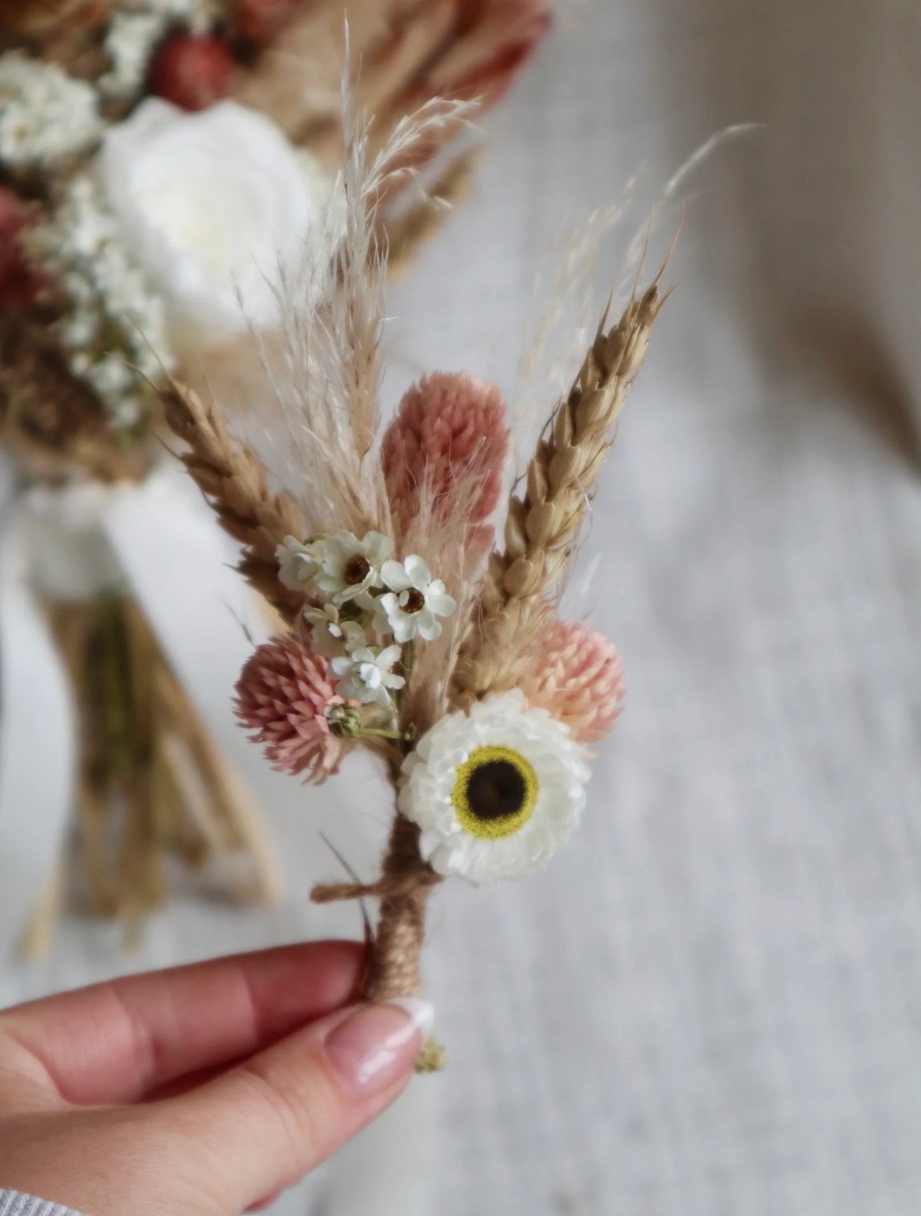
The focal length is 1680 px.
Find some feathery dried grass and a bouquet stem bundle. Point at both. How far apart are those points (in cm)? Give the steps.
Feathery dried grass: at (344, 342), depth ≈ 22.5 cm
Bouquet stem bundle: at (143, 775), depth ≈ 41.9 cm
Offset in the image plane ≈ 10.0 cm
Depth offset = 41.9 - 22.5 = 19.4 cm
Distance = √(offset in the image plane² + depth offset²) = √(10.0² + 19.4²) = 21.8 cm
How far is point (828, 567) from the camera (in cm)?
45.4
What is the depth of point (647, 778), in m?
0.431
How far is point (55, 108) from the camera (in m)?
0.313
